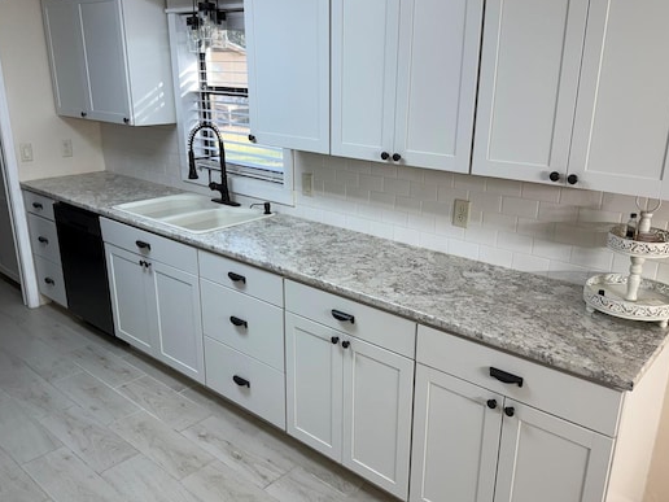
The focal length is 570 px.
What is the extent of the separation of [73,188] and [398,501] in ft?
9.28

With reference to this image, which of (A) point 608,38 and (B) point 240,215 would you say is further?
(B) point 240,215

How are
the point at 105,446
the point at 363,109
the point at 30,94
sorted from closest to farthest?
1. the point at 363,109
2. the point at 105,446
3. the point at 30,94

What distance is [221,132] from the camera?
3424 millimetres

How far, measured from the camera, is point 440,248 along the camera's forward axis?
2.49m

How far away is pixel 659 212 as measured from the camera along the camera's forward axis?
1898 millimetres

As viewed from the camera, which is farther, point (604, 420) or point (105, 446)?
point (105, 446)

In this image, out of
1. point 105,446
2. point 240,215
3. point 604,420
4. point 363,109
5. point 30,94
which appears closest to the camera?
point 604,420

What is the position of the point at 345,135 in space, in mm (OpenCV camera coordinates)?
(46, -475, 2331)

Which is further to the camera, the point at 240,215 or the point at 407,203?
the point at 240,215

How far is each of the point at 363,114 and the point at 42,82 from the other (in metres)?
2.79

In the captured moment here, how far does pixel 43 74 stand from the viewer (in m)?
3.93

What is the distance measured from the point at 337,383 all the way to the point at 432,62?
49.7 inches

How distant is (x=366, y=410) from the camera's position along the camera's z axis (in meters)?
2.19

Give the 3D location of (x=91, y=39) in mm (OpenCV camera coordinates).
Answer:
(-1491, -1297, 3502)

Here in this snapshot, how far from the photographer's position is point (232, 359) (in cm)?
273

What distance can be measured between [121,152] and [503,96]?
3.16 m

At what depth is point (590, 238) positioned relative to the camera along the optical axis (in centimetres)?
206

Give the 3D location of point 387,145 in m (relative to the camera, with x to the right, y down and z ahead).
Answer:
(0.21, -0.41, 2.21)

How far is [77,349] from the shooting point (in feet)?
11.7

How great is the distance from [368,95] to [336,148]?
0.28 meters

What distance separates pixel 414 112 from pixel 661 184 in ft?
2.83

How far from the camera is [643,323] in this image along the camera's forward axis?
1802 millimetres
